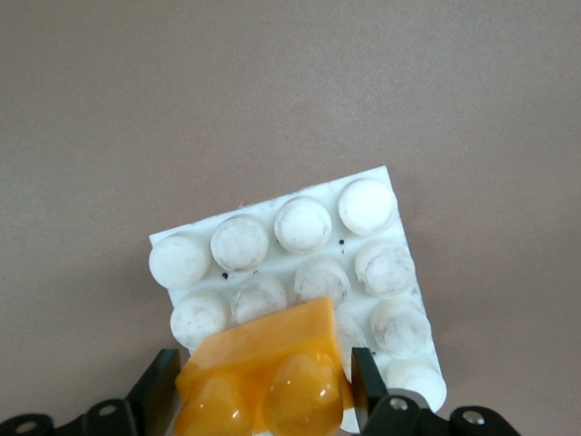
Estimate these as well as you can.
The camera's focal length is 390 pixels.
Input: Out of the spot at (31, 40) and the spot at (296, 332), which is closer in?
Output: the spot at (296, 332)
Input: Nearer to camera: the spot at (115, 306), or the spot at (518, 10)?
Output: the spot at (518, 10)
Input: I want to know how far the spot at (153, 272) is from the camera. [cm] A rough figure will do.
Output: 18 centimeters
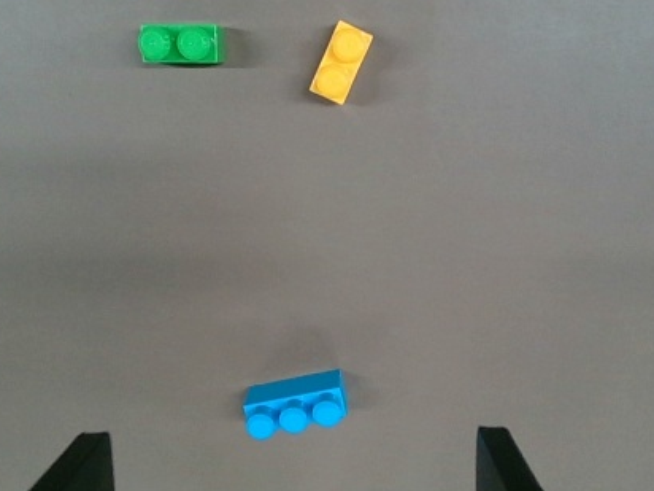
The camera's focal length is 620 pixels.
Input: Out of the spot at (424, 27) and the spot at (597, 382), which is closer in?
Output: the spot at (424, 27)
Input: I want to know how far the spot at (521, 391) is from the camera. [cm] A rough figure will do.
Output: 63 centimeters
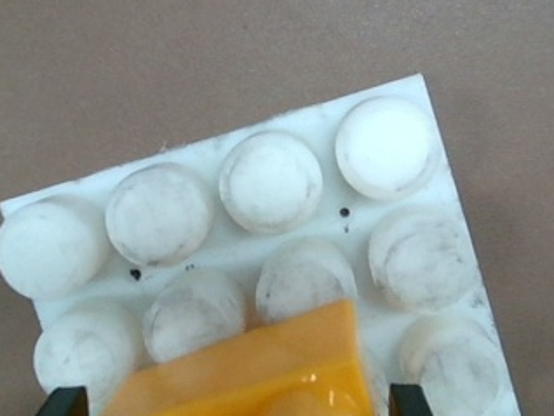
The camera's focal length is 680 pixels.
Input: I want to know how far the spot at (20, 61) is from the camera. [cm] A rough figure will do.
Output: 19 centimeters
